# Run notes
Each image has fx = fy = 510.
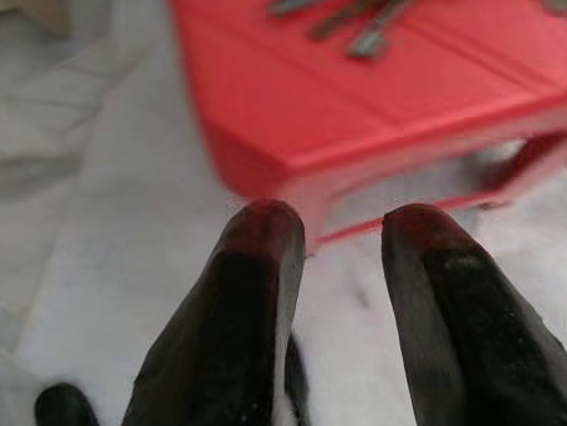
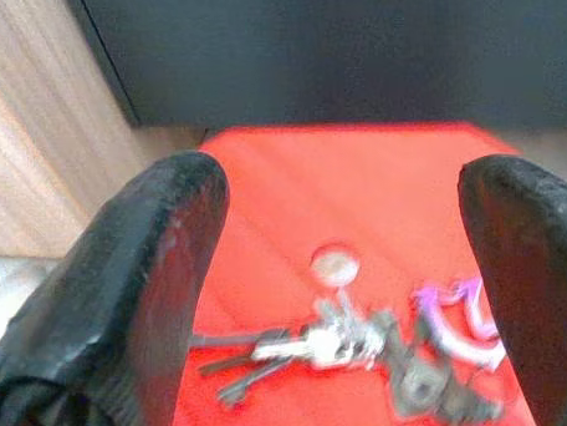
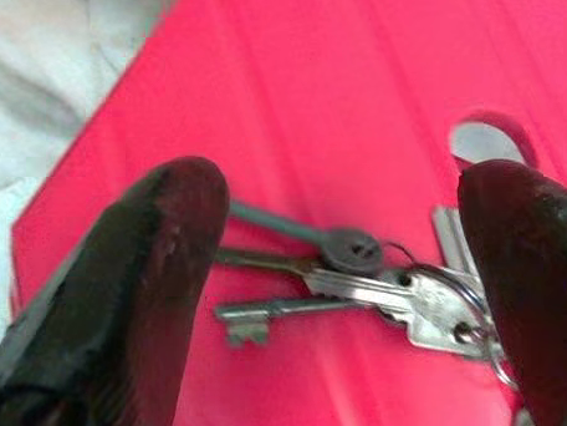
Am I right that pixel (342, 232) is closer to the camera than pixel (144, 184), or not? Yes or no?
No.
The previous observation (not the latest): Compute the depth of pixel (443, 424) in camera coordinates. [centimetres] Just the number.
24.6
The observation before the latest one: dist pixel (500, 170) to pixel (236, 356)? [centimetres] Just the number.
23.6
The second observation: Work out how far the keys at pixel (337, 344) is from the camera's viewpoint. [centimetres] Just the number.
28.3
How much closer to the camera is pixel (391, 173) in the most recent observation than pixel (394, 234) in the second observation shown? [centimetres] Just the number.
19.2
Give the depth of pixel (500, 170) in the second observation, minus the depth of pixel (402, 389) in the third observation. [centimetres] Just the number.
-4.2
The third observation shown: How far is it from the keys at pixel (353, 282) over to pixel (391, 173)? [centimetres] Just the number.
4.0
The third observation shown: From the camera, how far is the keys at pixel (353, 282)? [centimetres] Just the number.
12.7
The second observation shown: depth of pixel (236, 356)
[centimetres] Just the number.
29.4
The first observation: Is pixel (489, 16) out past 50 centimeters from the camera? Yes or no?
No.
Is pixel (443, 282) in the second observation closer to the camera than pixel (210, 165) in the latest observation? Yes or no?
No.
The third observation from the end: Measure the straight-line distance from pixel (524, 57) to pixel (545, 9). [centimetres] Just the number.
2.4
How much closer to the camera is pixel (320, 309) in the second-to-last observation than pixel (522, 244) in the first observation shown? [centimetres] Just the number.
33.4
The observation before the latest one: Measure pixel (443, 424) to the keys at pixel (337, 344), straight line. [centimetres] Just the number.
6.8
